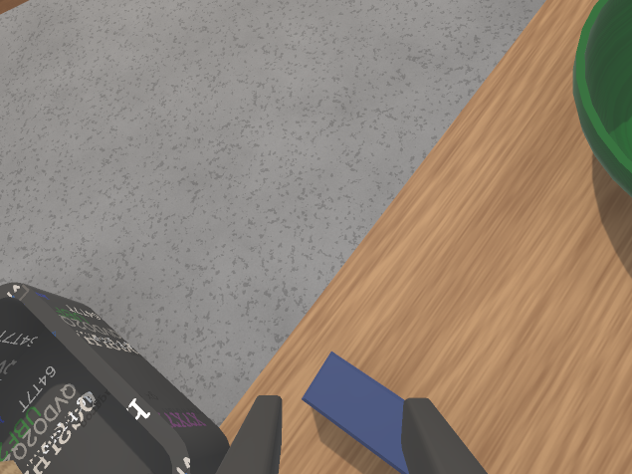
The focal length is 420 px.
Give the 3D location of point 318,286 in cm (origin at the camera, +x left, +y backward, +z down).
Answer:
(-0.1, -18.7, 2.2)

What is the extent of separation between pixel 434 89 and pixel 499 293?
0.358 ft

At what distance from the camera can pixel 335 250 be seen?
19.2cm

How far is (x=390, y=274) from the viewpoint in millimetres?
182

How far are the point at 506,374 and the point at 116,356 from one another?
151 mm

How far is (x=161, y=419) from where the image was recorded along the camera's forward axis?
14.1 centimetres

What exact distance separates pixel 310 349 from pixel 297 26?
189 mm

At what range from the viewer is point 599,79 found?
18.1 centimetres

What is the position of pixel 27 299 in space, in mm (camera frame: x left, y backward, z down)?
(117, -170, 25)

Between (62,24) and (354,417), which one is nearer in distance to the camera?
(354,417)

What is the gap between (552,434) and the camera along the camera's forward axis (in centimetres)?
14.9

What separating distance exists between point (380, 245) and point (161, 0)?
23.3cm

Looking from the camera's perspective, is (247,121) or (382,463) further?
(247,121)

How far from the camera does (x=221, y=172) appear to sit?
8.68 inches

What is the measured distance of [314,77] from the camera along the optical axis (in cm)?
23.3

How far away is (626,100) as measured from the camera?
186 millimetres

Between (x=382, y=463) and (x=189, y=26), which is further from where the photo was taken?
(x=189, y=26)

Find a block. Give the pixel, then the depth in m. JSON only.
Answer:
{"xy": [359, 408], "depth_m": 0.149}
